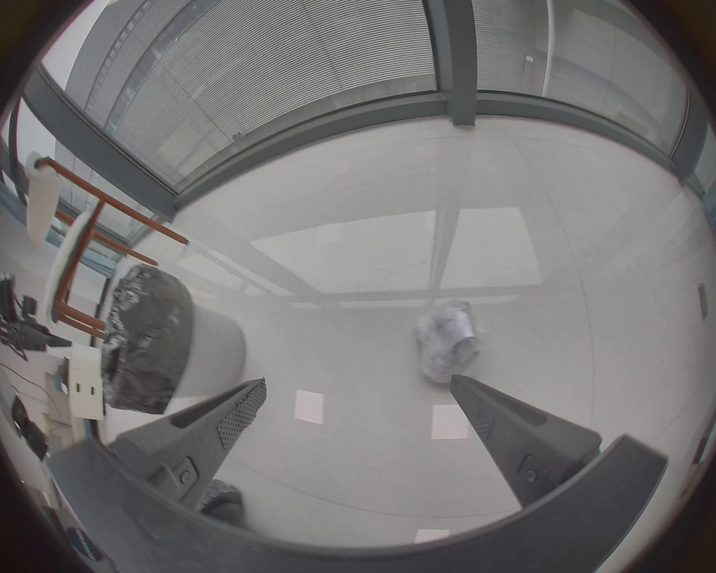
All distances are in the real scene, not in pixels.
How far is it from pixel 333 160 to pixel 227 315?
1.584 feet

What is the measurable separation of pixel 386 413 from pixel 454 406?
0.095m

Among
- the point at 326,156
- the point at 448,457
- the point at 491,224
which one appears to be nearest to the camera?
the point at 448,457

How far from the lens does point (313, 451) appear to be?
0.818ft

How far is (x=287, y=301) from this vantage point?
1.180 ft

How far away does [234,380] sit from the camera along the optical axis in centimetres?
32.6

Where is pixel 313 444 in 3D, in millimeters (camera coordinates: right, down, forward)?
(-70, 252, 253)

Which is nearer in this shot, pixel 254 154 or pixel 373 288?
pixel 373 288

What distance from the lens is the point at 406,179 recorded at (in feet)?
1.203

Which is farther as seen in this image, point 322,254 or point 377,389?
point 322,254

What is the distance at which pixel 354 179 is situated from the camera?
0.413 metres

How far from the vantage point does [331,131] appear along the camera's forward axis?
493 millimetres

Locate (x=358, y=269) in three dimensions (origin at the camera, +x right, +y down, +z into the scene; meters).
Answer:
(0.002, -0.030, 0.333)

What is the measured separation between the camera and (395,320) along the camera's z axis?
0.934ft

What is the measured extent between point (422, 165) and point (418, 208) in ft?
0.413

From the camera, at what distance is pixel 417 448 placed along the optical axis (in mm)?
212

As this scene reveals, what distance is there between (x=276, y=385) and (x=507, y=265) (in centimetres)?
43.6

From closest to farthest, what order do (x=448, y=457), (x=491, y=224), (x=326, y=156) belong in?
(x=448, y=457) < (x=491, y=224) < (x=326, y=156)

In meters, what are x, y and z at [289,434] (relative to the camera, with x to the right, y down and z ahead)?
(-0.116, 0.251, 0.270)

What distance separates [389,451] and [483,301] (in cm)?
25.5

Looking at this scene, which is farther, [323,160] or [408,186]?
[323,160]

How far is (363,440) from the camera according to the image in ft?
0.779

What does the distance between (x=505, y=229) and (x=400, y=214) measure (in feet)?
0.619
